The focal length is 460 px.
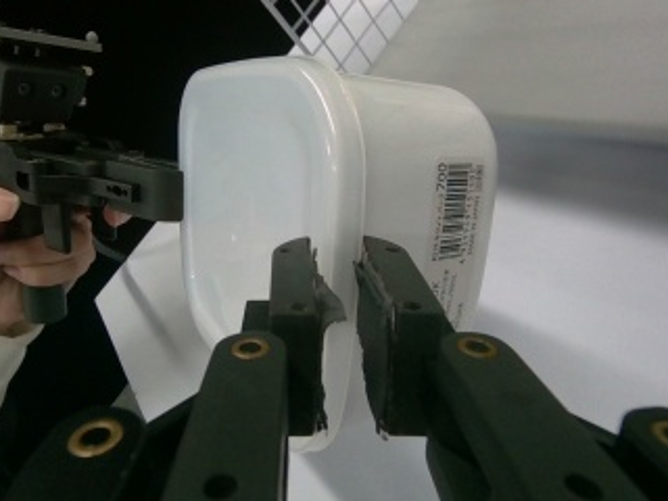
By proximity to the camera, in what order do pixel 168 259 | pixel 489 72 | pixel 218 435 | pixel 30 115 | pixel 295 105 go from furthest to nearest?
pixel 168 259
pixel 489 72
pixel 30 115
pixel 295 105
pixel 218 435

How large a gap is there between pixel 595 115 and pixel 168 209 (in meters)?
0.22

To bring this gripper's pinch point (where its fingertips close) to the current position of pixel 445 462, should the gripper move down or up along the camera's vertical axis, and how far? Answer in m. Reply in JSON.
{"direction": "down", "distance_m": 0.026}

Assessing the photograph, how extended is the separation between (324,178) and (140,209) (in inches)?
5.32

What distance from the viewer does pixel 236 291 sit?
0.18 m

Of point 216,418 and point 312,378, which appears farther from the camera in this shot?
point 312,378

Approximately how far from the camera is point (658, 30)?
0.24 meters

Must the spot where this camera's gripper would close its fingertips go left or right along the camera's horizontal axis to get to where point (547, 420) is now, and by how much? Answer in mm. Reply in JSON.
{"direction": "right", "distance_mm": 26}

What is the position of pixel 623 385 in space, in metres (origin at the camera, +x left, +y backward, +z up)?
(-0.112, -0.186, -0.053)

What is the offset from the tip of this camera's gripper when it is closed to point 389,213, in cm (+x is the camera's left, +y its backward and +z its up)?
(-1.4, -0.6, 1.6)

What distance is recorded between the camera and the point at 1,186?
7.96 inches

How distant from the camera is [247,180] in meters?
0.16

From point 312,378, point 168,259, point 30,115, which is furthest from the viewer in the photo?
point 168,259

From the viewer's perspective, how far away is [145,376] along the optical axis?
1.230ft

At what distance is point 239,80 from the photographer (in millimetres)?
150

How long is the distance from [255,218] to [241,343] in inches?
3.84

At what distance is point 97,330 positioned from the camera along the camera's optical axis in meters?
1.20

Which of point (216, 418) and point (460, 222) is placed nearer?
point (216, 418)

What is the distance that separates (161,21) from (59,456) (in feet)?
3.78

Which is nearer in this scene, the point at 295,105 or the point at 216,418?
the point at 216,418

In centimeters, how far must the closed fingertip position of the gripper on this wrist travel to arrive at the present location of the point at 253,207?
6.0

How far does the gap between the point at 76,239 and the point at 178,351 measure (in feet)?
0.49

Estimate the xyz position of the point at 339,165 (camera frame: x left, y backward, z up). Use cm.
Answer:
(-0.1, -9.7, 1.8)

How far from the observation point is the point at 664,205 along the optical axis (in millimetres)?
212

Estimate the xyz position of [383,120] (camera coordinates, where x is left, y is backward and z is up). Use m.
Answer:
(-0.012, -0.116, 0.033)

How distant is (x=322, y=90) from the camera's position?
0.328 feet

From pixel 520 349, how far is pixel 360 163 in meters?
0.15
